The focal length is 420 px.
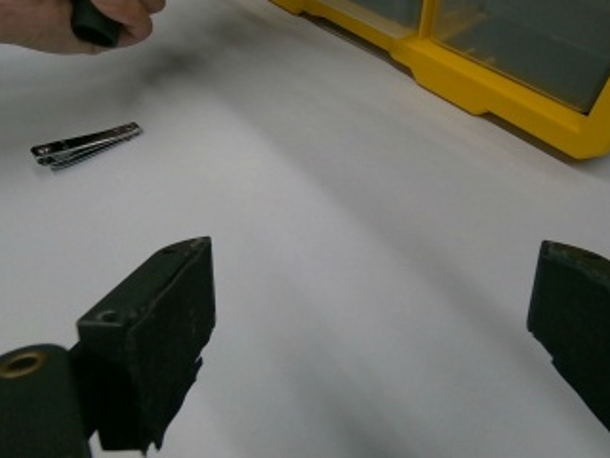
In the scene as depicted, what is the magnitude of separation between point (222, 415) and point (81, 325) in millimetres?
103

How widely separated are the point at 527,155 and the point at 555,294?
174 millimetres

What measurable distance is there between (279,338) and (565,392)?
111mm

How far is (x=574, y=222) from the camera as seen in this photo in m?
0.198

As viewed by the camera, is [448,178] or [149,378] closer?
[149,378]

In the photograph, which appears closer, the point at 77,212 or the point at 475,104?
the point at 77,212

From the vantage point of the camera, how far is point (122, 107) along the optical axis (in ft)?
0.940

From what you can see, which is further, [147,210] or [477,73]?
[477,73]

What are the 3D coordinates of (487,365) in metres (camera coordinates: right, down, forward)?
(0.071, 0.053, 0.157)

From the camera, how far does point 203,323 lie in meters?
0.090

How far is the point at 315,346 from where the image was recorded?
16.8cm

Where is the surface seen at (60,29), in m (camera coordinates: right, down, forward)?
(-0.144, -0.118, 0.252)

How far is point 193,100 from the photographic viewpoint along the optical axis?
28.7cm

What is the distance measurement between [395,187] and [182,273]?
0.530 ft

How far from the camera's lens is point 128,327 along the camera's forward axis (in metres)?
0.065

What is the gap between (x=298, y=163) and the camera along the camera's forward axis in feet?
0.786

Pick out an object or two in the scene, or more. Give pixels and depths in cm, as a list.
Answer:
- small metal nail clipper [86, 145]: 25.0 cm

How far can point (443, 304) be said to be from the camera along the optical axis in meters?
0.175
